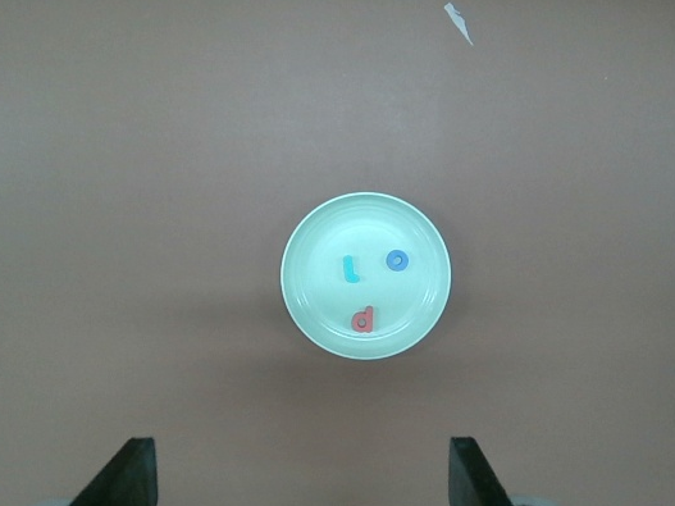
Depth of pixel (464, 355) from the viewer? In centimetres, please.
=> Looks like 61.2 centimetres.
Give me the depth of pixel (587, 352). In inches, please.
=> Around 24.0 inches.
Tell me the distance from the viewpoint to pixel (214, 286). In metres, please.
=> That's 0.607 metres.
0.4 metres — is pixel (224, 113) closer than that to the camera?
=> No
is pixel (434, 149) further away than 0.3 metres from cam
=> Yes
